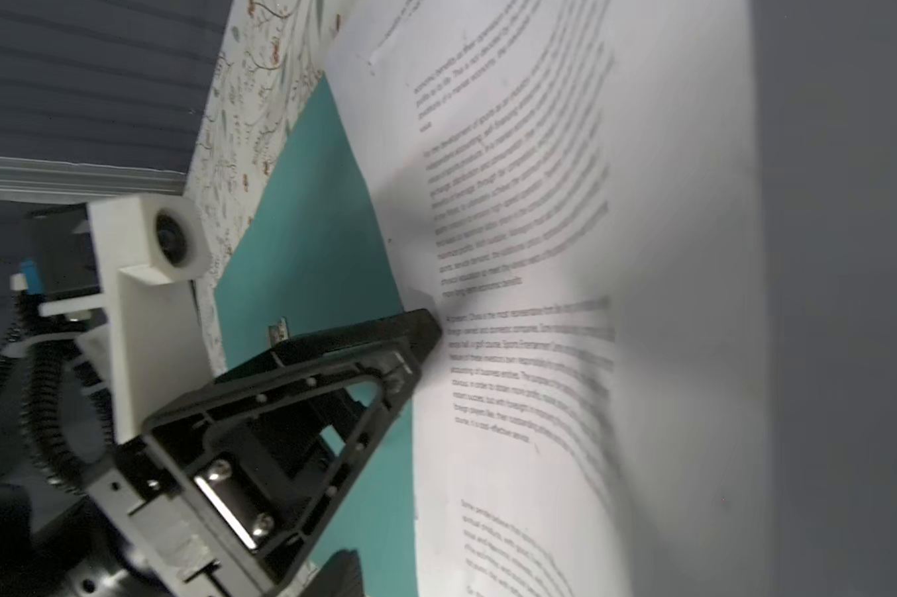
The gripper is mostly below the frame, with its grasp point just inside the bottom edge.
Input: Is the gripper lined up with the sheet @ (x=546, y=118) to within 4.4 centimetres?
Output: Nope.
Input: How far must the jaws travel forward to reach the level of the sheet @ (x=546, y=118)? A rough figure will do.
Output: ~10 centimetres.
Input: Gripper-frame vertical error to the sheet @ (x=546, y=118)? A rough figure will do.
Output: 8 centimetres up.
